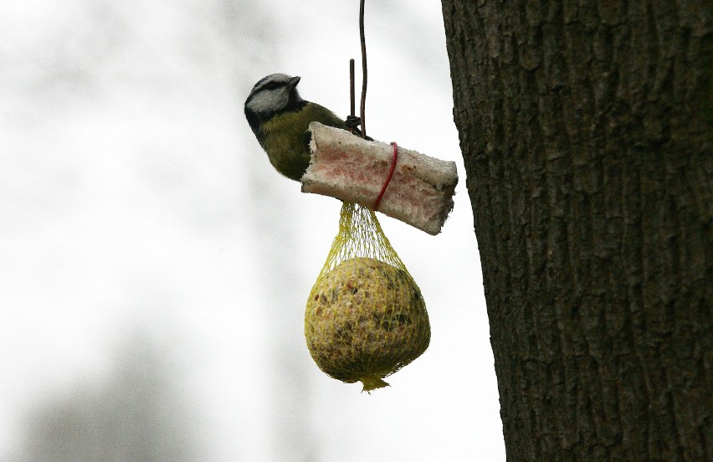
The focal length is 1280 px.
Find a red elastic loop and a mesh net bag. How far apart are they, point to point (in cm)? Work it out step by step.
Red elastic loop: pixel (389, 176), depth: about 62.6 cm
Mesh net bag: pixel (365, 306), depth: about 61.8 cm
Offset in the image plane: about 6.5 cm
Depth offset = 62.6 - 61.8 = 0.8 cm
Total distance = sqrt(offset in the image plane^2 + depth offset^2) = sqrt(6.5^2 + 0.8^2) = 6.5 cm
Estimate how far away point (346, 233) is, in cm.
67.0
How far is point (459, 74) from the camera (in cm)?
50.7
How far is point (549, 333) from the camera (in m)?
0.49
